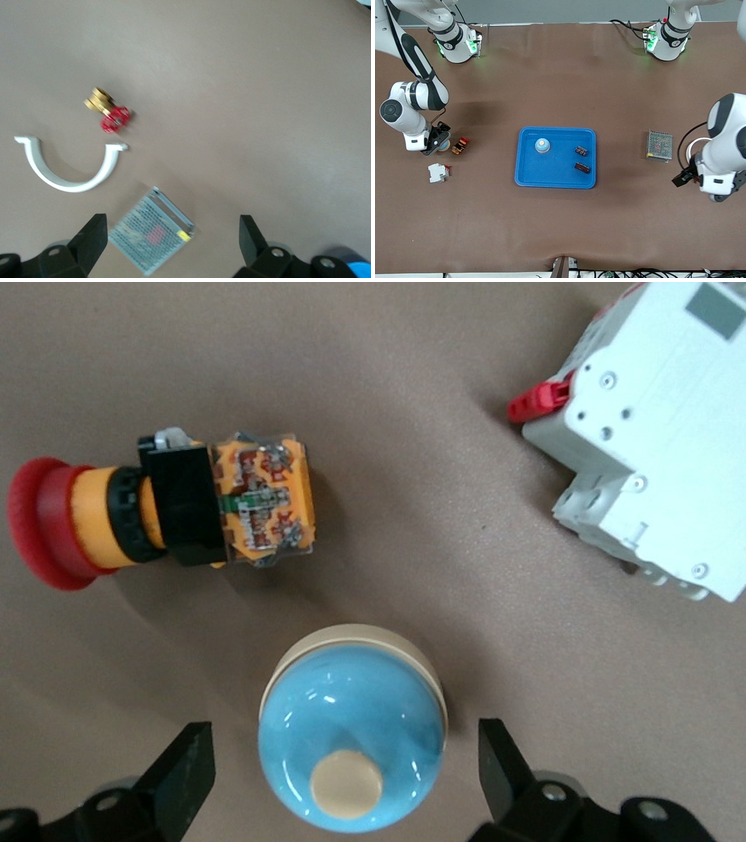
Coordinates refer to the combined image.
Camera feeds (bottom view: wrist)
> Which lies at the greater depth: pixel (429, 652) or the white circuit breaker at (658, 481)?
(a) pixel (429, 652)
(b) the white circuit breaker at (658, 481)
a
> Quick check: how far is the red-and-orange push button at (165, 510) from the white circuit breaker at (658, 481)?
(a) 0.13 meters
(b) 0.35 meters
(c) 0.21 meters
a
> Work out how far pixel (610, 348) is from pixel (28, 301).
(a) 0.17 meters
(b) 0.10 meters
a
